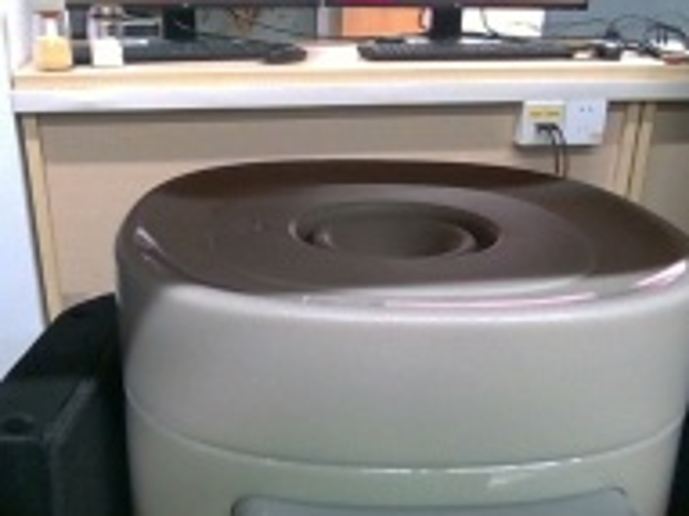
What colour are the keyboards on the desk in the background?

Black

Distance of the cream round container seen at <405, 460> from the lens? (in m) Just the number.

0.07

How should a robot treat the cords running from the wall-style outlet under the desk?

Keep clear of them and avoid snagging or pulling them.

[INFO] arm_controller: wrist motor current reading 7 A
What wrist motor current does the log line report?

7 A

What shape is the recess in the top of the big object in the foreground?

Round

